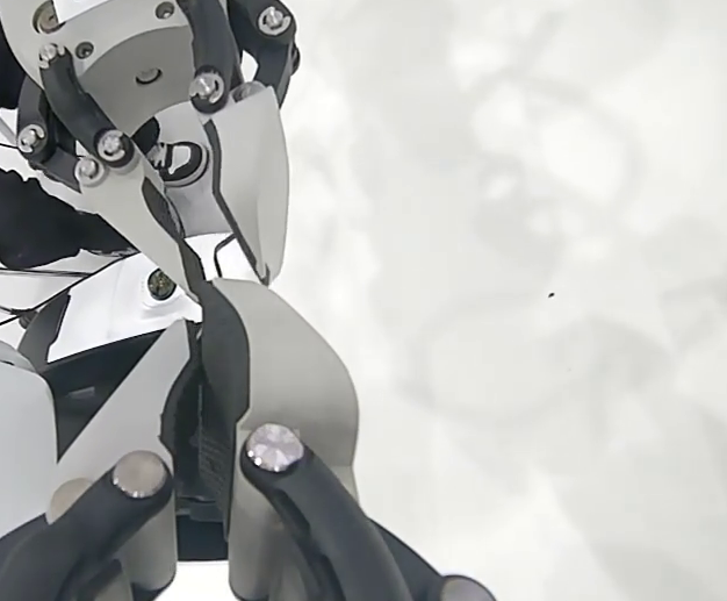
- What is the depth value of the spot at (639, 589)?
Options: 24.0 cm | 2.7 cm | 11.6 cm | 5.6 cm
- 24.0 cm
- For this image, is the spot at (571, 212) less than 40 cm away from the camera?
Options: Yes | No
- Yes
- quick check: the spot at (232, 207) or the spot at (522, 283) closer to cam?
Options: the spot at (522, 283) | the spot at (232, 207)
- the spot at (232, 207)
